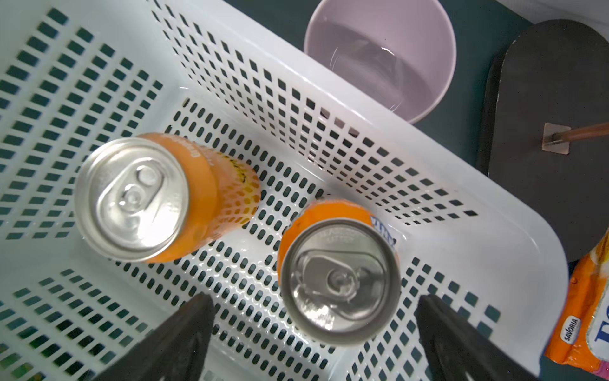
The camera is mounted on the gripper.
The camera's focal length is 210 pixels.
- left or right of the gripper, the white perforated basket seen at [113, 69]?
- Left
- The white perforated basket seen at [113, 69] — how far ahead of the fingertips along the approach axis? (in cm)
- 11.5 cm
- Looking at the wrist feed, should the fingers be moved up or down to point at the white perforated basket seen at [113, 69]?
- Up
